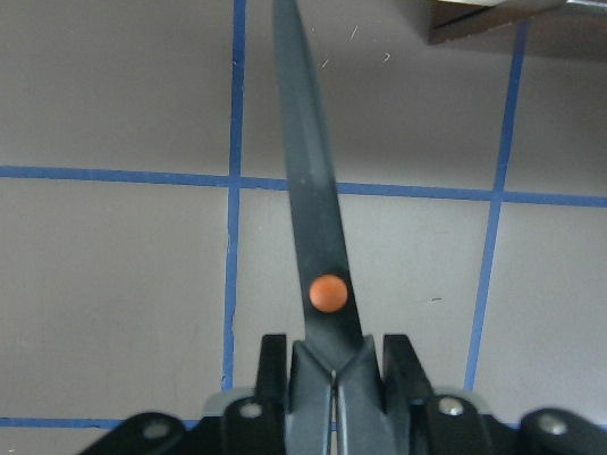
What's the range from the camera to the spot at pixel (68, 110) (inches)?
17.1 in

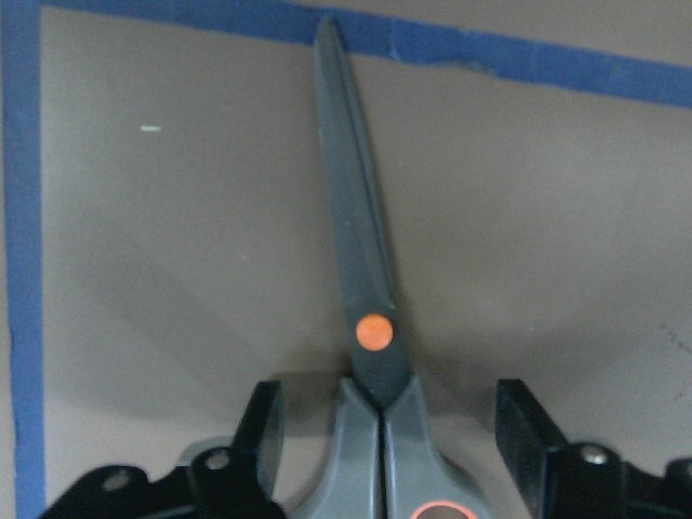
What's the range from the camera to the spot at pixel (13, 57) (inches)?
5.1 in

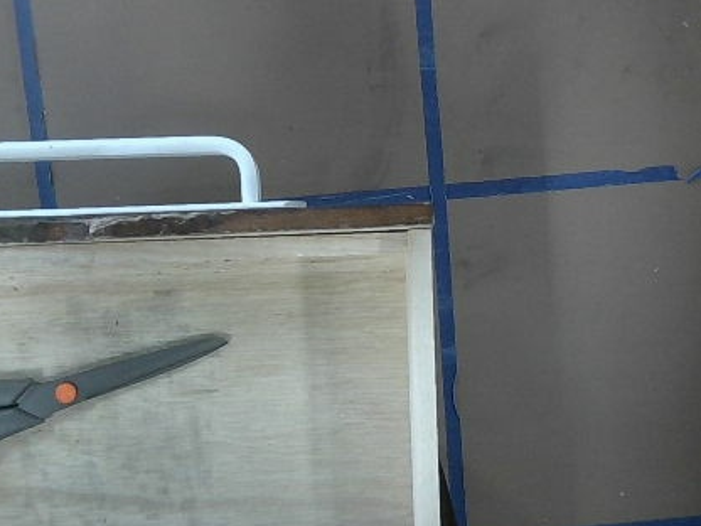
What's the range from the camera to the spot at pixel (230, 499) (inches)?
15.2 in

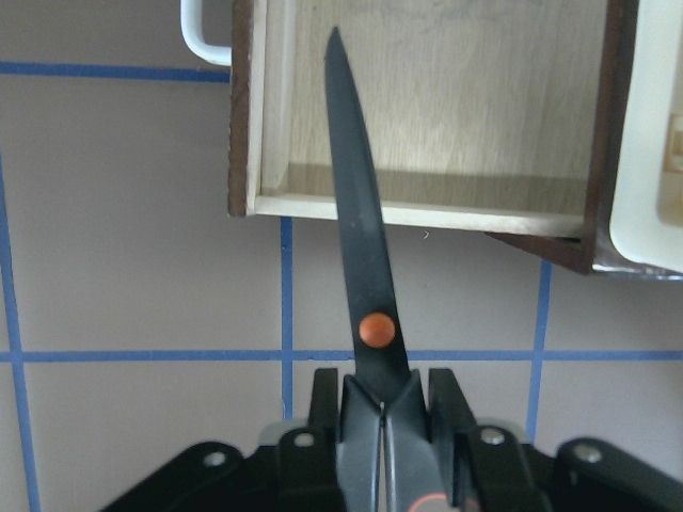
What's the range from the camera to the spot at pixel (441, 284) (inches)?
17.8 in

